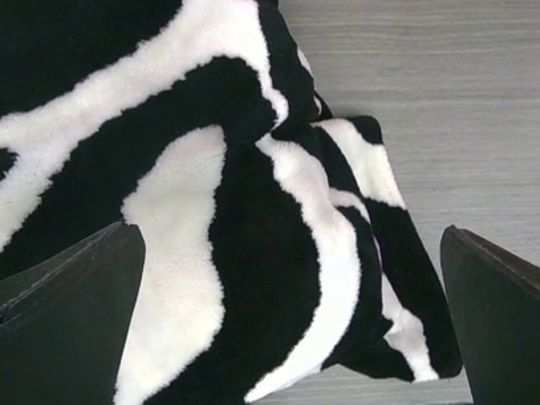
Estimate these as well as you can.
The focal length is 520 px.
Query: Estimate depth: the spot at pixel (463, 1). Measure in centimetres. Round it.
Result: 36 cm.
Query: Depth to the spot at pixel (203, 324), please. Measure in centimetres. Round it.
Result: 24 cm.
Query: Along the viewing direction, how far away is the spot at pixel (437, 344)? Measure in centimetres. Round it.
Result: 37 cm.
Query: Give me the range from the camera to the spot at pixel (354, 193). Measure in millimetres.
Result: 293 mm.
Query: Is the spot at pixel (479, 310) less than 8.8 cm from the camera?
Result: No.
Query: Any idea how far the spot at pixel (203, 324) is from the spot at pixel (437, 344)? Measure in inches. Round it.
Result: 8 in.
